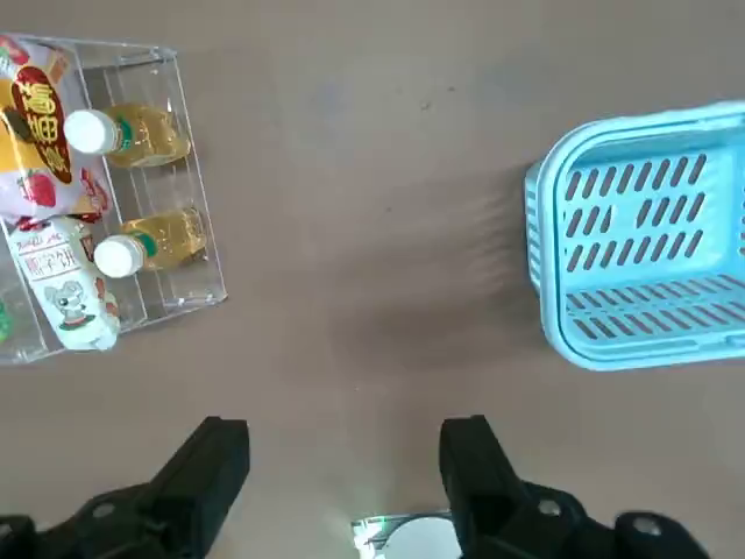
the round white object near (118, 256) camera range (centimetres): 44.0
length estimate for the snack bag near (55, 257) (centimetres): 13.8
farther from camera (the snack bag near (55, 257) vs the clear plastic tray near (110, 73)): clear plastic tray
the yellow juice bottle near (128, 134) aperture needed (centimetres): 6.4
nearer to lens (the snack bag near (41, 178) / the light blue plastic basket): snack bag
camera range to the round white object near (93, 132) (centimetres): 40.9
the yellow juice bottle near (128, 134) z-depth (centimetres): 45.1
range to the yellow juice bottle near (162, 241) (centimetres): 49.7
